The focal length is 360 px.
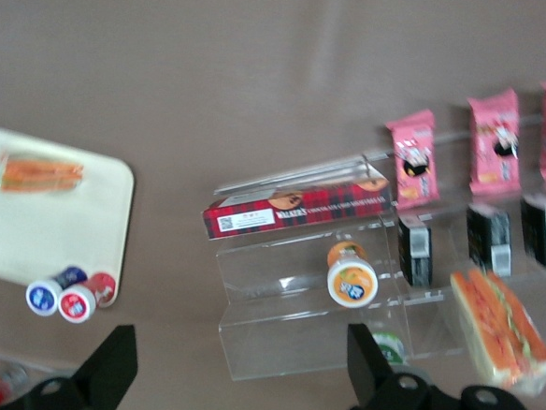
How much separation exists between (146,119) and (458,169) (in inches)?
19.07

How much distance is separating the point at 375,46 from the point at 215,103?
24.9 centimetres

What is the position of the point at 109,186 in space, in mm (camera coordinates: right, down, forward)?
(-274, -31, 599)

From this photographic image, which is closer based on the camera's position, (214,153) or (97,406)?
(97,406)

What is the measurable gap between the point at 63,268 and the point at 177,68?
16.07 inches

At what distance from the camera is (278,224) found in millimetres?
466

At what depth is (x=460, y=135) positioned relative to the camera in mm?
519

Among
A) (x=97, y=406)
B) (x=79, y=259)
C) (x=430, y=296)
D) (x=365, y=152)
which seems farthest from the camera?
(x=79, y=259)

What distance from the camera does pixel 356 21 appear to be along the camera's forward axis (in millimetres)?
510

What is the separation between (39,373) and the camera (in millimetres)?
691

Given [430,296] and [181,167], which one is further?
[181,167]

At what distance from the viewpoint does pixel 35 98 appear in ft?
1.938

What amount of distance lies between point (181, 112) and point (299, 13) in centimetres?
22.9

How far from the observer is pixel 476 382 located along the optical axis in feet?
1.926

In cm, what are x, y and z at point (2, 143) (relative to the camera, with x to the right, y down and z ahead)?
(-47.0, -10.6, 61.2)

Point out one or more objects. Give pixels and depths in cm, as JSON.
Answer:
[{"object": "sandwich", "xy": [41, 173], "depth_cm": 55.1}, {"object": "tray", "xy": [39, 232], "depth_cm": 63.4}]

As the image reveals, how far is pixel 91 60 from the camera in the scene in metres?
0.567

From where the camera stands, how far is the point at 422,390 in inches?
3.66
